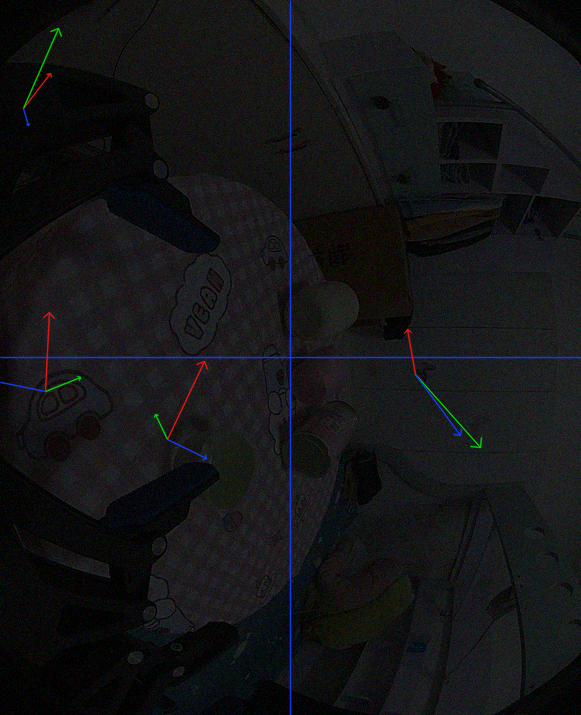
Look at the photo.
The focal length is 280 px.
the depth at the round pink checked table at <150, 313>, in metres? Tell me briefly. The camera is 0.178 m from the round pink checked table at <150, 313>.
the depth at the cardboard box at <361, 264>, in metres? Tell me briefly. Somewhere near 1.056 m.
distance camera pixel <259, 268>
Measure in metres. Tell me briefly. Maybe 0.306 m.
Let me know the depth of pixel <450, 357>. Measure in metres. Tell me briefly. The depth is 1.515 m.
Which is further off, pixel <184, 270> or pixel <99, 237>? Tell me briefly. Pixel <184, 270> is the farther one.
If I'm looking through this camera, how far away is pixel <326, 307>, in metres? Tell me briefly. I'd estimate 0.321 m.
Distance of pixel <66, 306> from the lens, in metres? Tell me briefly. Around 0.117 m.
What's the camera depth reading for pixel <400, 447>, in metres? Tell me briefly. Roughly 1.647 m from the viewpoint.
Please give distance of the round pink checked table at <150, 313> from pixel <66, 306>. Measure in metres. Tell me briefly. That's roughly 0.067 m.
